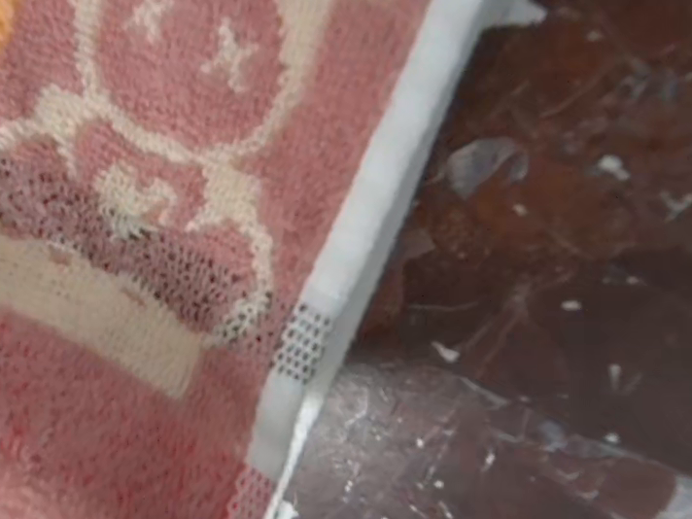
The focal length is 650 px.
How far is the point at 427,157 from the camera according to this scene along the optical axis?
0.117 meters

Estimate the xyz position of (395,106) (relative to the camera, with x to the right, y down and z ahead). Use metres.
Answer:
(0.006, -0.021, 0.102)

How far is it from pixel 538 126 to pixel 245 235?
49mm

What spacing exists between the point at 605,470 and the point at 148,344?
86 millimetres

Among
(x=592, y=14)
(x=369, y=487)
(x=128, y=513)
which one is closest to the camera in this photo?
(x=128, y=513)

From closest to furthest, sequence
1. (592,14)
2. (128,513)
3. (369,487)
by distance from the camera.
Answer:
(128,513)
(592,14)
(369,487)

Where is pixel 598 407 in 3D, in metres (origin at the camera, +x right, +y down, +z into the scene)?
(0.041, 0.025, 0.129)

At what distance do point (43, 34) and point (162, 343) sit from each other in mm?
49

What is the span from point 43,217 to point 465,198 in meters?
0.070

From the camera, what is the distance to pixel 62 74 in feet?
0.318

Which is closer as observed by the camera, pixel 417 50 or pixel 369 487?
pixel 417 50

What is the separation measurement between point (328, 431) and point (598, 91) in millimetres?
72

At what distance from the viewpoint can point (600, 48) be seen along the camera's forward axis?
0.112 metres

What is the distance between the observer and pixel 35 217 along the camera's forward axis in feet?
0.319

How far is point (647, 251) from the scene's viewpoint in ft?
0.397

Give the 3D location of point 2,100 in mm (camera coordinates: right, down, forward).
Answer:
(-55, -24, 96)

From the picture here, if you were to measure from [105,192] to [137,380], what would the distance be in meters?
0.028

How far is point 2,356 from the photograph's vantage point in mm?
86

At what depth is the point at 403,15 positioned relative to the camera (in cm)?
9.9

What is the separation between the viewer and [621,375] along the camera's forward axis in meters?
0.127

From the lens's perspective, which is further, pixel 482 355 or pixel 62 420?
pixel 482 355

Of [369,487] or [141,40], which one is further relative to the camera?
[369,487]

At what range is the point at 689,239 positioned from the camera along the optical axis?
12.0 cm
